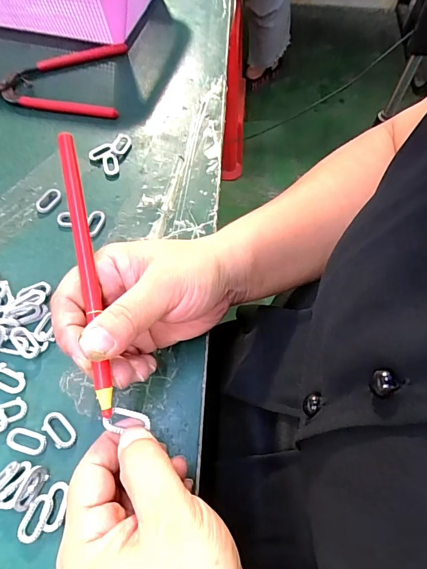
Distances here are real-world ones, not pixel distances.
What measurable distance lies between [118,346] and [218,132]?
26.2 centimetres

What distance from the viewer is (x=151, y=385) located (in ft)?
0.817

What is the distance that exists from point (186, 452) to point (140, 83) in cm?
37.1

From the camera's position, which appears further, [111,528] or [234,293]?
[234,293]

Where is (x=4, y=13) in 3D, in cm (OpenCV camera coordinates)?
(-22.5, -29.0, 42.1)

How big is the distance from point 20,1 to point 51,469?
44.8 centimetres

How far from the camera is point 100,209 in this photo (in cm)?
32.1

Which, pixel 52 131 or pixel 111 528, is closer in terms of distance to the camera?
pixel 111 528

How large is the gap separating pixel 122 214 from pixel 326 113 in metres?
1.479

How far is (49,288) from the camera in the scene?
282 mm

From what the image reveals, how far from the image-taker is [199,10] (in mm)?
481

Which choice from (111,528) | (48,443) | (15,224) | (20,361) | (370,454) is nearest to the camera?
(370,454)

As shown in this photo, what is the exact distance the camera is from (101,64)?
16.54 inches

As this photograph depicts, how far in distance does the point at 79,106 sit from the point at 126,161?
8.4cm

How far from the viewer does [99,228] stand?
31.2cm

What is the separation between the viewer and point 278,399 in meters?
0.240

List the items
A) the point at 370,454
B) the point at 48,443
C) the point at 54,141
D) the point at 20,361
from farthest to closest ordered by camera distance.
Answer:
the point at 54,141 > the point at 20,361 > the point at 48,443 > the point at 370,454

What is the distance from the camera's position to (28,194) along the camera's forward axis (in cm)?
32.9

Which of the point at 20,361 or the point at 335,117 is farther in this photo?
the point at 335,117

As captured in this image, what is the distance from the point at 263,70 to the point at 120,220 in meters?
1.431

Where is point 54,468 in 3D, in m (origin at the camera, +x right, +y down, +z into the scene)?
(-0.095, 0.111, 0.221)

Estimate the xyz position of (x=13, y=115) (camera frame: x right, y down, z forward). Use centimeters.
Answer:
(-19.5, -16.3, 37.7)

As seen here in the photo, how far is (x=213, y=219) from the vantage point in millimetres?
322
